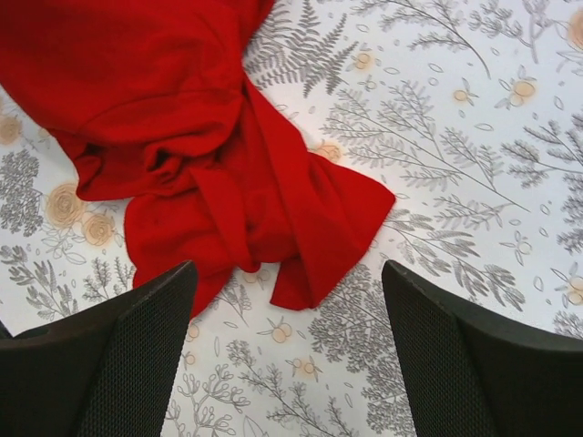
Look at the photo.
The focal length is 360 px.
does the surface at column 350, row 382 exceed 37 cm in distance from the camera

no

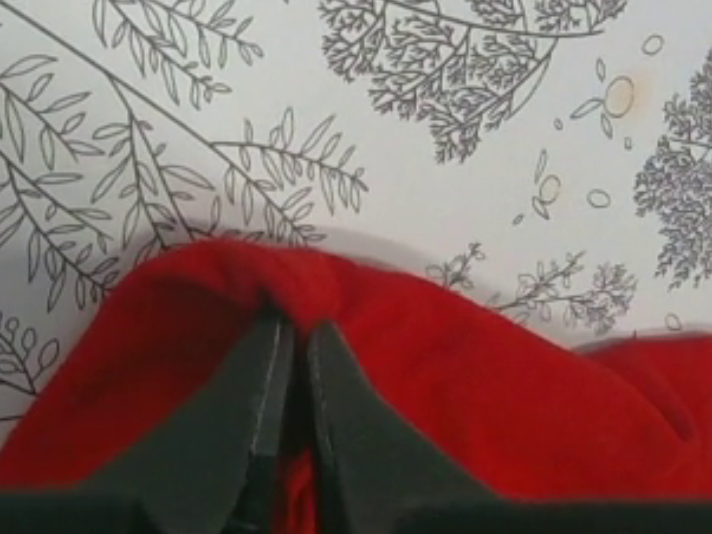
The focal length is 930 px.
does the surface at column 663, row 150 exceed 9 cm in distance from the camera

yes

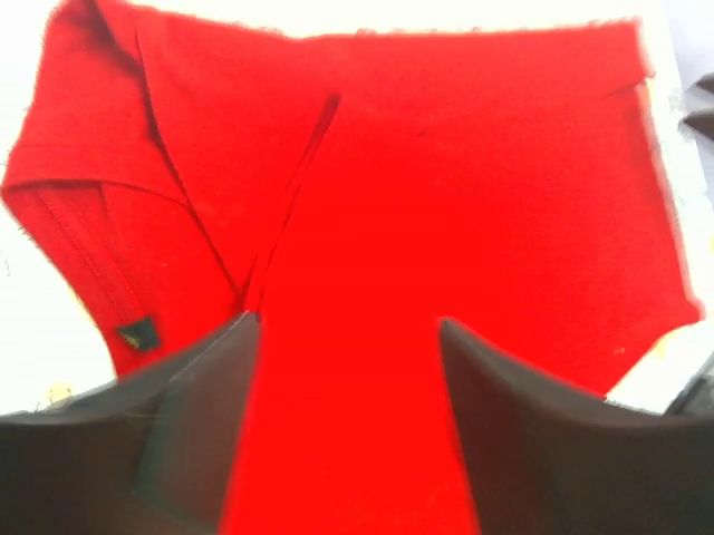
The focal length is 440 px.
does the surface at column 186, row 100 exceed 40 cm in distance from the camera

no

